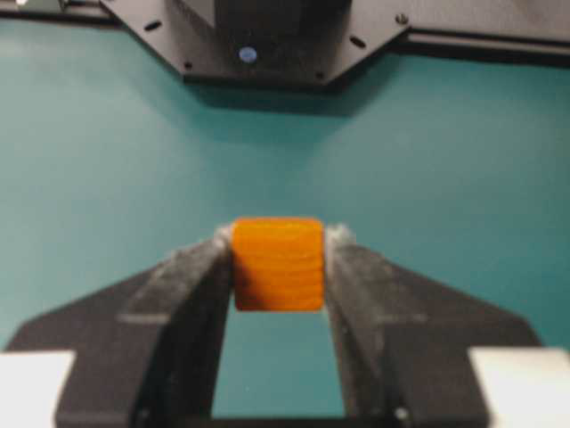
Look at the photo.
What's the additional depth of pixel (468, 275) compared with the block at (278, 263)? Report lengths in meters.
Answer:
about 0.147 metres
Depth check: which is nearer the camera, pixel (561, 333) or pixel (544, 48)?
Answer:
pixel (561, 333)
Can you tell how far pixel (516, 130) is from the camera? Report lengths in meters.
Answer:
about 0.349 metres
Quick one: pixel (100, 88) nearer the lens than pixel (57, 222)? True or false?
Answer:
false
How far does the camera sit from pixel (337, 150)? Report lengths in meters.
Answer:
about 0.328 metres
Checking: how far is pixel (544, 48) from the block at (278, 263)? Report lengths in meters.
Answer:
about 0.312 metres
